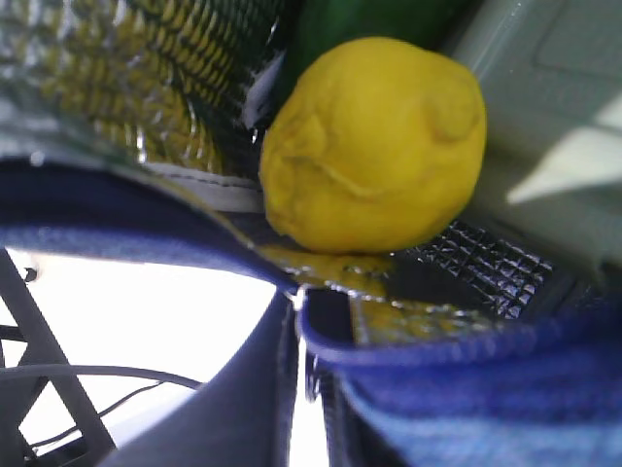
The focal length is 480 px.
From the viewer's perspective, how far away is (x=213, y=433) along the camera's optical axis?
0.06 m

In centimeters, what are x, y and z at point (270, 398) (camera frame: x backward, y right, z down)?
(-7.3, -0.6, 2.8)

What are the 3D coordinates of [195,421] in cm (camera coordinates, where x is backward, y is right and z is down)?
(-6.5, -1.6, 2.8)

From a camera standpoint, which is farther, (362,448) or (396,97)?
(396,97)

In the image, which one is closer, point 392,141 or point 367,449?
point 367,449

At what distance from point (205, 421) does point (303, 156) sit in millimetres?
68

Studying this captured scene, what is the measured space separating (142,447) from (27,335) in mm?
376

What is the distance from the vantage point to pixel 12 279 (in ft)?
1.19

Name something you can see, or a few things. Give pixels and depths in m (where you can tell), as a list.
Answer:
- green cucumber (355,19)
- yellow lemon (374,146): 0.107 m
- lunch box (544,117)

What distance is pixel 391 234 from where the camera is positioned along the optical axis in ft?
0.39

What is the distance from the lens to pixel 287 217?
0.12m

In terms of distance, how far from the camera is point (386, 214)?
11.6 centimetres

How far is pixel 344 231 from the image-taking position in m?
0.12

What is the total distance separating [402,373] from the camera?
7.2 cm

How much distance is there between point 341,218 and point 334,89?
0.03 m

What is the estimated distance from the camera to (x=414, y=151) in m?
0.11

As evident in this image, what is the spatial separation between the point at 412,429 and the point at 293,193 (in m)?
0.07
